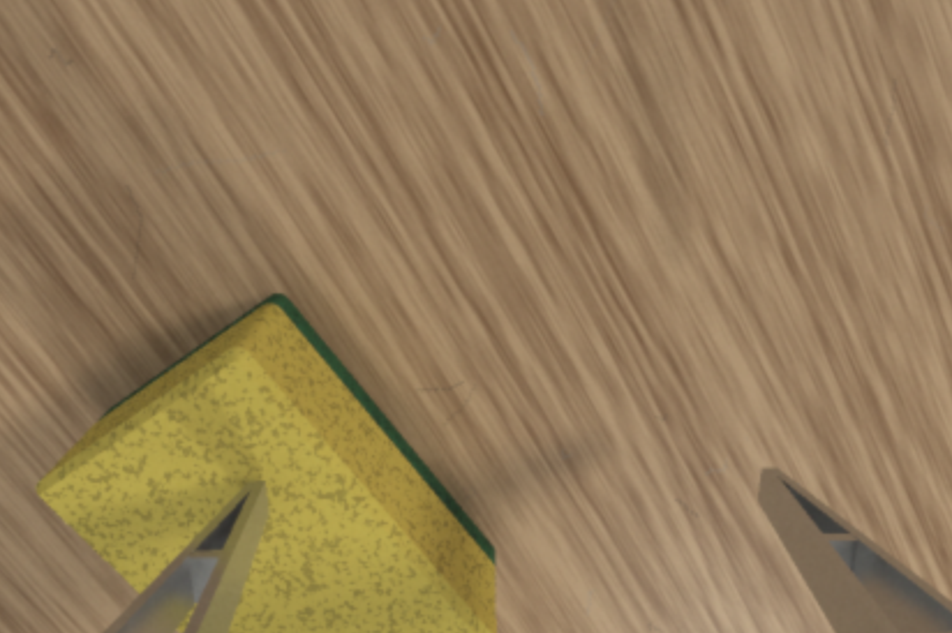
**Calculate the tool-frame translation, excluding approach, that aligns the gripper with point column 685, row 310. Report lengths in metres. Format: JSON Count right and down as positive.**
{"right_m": 0.040, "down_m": -0.026}

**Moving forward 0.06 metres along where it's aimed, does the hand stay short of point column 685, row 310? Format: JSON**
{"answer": false}

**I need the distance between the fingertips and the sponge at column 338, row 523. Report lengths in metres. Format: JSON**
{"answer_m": 0.036}

